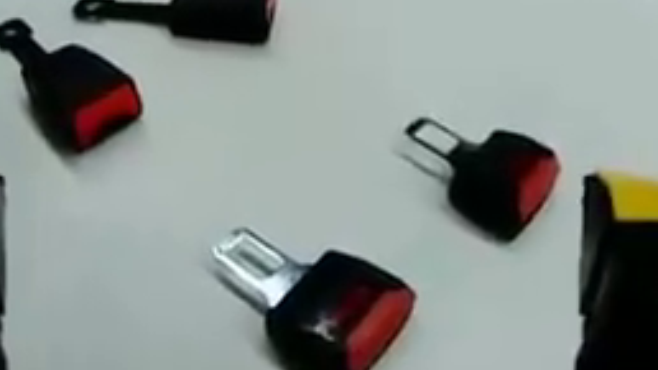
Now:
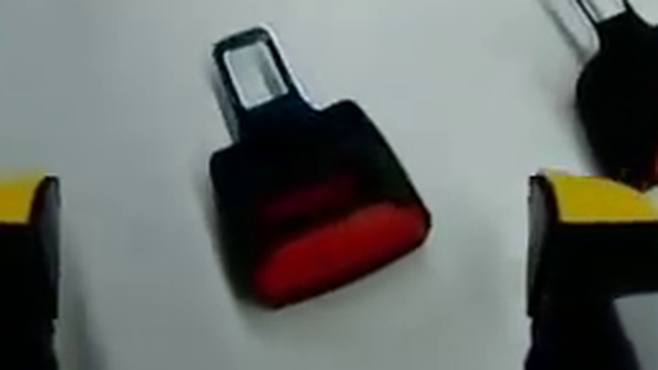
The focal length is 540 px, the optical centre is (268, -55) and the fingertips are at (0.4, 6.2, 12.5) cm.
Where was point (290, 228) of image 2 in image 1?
[342, 331]
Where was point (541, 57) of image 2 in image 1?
[415, 188]
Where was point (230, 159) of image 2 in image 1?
[282, 310]
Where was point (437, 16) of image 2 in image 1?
[338, 186]
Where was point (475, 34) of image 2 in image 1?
[368, 189]
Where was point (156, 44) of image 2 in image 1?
[149, 265]
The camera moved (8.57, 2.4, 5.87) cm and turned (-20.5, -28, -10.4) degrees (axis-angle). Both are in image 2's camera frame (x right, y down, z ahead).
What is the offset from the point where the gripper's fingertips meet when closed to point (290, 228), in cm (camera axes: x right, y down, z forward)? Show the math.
Same point in image 1: (342, 331)
Lens distortion: large, but it has little effect on this depth
Without the rotation = (342, 331) rotated by (20.5, 28, 10.4) degrees = (553, 155)
Disparity in x = 553 - 290 = 263 px
Pixels from centre = 553 - 268 = 285 px
Depth = (focal length * move right - pixels from centre * move ahead) / disparity = (540 * 8.57 - 285 * 5.87) / 263 = (4627.8 - 1672.95) / 263 = 2954.85 / 263 = 11.2 cm
Right of the camera ≈ 0.5 cm
Down from the camera ≈ 6.5 cm
From the fingertips = (right, down, depth) - fingertips = (0.5, 6.5, 11.2) - (0.4, 6.2, 12.5) = (0.1, 0.3, -1.3) cm
Between the fingers? yes
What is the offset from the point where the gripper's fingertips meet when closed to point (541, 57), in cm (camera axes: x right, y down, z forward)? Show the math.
Same point in image 1: (415, 188)
Lens distortion: too large to triangulate
Depth ≈ 16.5 cm
Right of the camera ≈ 9.4 cm
Down from the camera ≈ 3.8 cm
From the fingertips = (right, down, depth) - fingertips = (9.4, 3.8, 16.5) - (0.4, 6.2, 12.5) = (9.0, -2.4, 4.0) cm
Between the fingers? no
